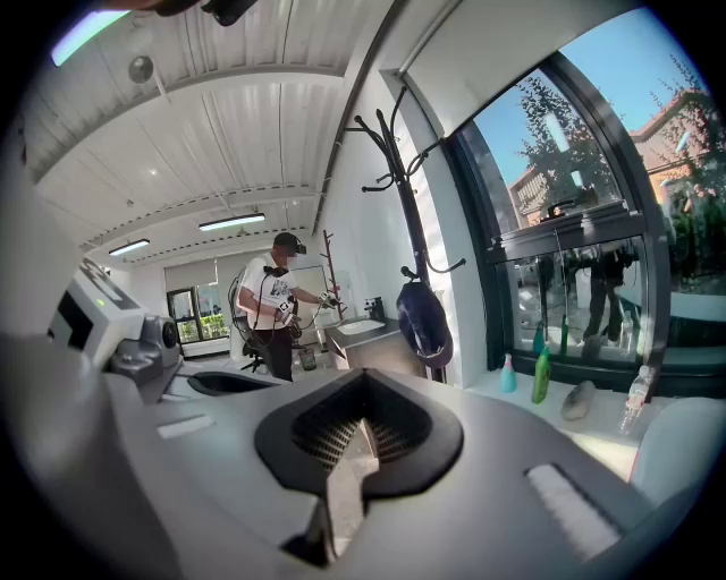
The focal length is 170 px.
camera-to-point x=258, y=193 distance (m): 2.29
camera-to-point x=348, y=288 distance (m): 2.10
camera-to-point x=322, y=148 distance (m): 1.69
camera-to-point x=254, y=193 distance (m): 2.27
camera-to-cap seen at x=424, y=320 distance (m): 0.40
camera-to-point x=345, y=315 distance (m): 2.00
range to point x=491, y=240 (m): 0.72
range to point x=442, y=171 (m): 0.76
